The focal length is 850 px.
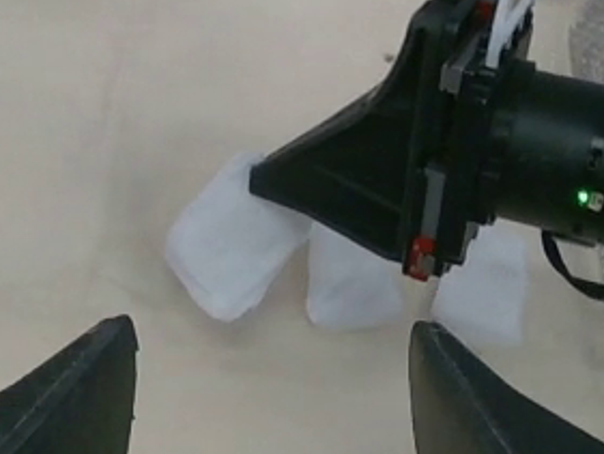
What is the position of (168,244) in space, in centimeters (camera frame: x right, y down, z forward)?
(-6.4, 0.8, 40.6)

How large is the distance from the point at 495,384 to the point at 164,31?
0.42 metres

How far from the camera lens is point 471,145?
0.935 ft

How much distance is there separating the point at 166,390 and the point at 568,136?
237 mm

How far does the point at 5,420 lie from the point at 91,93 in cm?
39.2

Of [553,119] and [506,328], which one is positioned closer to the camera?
[553,119]

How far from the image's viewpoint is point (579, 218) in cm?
29.2

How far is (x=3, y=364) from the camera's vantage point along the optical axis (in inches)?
16.02

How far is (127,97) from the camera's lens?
0.47 metres

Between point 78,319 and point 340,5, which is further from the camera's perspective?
point 340,5

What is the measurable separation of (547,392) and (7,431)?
1.378 ft

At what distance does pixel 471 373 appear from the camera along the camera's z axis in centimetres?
11.5

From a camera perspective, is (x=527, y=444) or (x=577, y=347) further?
(x=577, y=347)

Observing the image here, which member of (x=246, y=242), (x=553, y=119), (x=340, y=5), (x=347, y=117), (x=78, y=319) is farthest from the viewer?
(x=340, y=5)

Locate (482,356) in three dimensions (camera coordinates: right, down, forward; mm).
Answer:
(101, 72, 468)

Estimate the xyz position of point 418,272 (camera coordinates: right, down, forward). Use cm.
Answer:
(4.5, 1.7, 32.4)

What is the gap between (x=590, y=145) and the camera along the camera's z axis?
28.3 centimetres

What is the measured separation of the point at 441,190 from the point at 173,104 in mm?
223

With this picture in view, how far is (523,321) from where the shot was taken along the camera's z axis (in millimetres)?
483

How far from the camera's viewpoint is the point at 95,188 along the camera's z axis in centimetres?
45.0

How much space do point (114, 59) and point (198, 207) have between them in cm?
13.5

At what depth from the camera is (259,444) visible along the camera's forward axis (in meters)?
0.42

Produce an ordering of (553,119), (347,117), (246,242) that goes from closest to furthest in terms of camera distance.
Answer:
(553,119) < (347,117) < (246,242)
